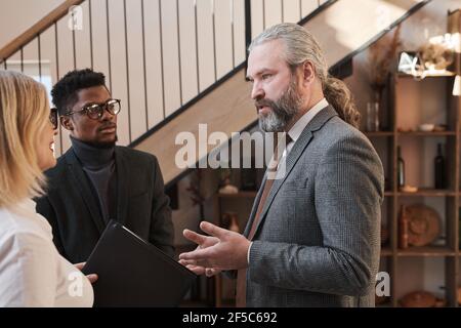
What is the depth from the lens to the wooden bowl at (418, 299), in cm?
338.7
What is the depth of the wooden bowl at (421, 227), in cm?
341.6
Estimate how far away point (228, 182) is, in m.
3.371
